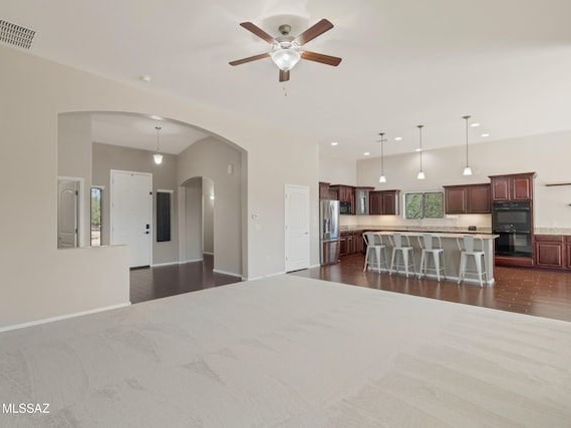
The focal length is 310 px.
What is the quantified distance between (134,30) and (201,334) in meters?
3.29

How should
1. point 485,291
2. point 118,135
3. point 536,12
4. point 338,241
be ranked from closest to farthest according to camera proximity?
point 536,12, point 485,291, point 118,135, point 338,241

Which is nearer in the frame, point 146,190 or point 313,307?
point 313,307

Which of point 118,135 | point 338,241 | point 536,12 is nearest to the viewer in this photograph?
point 536,12

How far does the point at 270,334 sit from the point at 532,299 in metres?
4.22

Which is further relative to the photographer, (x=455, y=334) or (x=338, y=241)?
(x=338, y=241)

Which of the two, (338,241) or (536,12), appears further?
(338,241)

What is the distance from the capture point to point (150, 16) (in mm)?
3007

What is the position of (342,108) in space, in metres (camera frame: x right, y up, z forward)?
(1.03, 1.90, 5.68)

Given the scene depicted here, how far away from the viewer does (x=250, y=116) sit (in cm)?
608

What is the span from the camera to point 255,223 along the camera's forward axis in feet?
21.1

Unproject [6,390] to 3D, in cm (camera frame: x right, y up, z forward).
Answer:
(-210, -133, 234)

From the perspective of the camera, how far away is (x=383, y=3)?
112 inches

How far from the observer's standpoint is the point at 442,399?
7.38 ft

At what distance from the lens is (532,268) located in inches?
296

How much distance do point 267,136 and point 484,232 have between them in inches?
254

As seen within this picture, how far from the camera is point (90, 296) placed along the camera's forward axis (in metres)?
4.22

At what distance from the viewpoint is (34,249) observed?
3763 mm

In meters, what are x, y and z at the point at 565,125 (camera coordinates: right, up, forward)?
(6.23, 1.97, 7.04)

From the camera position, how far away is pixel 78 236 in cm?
552

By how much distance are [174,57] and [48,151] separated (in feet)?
6.41

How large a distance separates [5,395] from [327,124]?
6.21 metres

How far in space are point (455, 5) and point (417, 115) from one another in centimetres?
339
